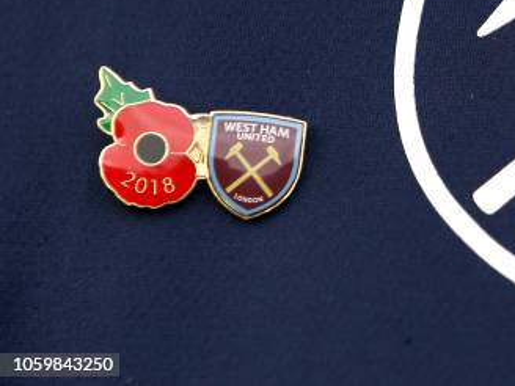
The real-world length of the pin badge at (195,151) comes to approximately 3 centimeters.
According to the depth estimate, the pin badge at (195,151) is 30 centimeters from the camera.
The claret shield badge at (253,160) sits 29 centimeters from the camera.
